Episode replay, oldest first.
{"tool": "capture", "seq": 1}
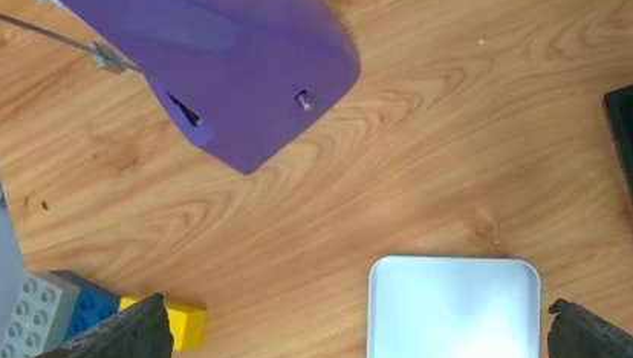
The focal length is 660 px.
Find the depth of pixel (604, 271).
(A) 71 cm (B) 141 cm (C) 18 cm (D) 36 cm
D
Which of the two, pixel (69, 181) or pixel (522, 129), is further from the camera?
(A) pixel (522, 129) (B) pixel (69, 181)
B
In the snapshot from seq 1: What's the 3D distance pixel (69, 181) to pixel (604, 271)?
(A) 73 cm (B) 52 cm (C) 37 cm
C
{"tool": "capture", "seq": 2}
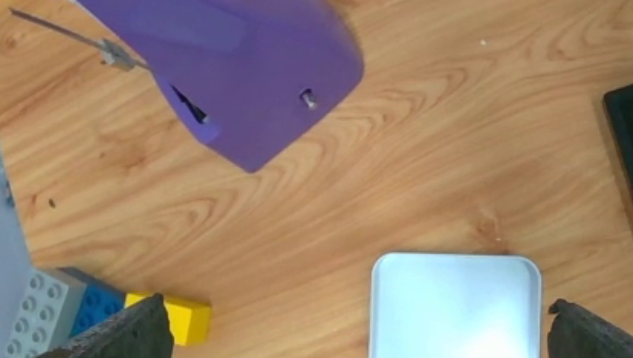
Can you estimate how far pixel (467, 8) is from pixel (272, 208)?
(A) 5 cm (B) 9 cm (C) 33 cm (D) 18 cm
D
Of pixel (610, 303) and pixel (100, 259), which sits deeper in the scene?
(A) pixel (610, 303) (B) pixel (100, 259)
B
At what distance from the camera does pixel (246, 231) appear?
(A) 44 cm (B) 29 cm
A
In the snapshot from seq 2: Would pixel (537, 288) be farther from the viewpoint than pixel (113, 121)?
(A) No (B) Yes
A
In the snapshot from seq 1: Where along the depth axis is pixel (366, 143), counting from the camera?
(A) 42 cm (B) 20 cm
A
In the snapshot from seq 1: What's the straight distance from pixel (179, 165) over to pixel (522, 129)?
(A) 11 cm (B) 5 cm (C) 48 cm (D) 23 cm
D
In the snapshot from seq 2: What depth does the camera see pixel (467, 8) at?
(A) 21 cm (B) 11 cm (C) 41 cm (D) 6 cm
C
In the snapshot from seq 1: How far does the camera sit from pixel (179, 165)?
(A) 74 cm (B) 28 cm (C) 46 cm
C
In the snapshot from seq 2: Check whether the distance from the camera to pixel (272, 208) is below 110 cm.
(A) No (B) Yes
B
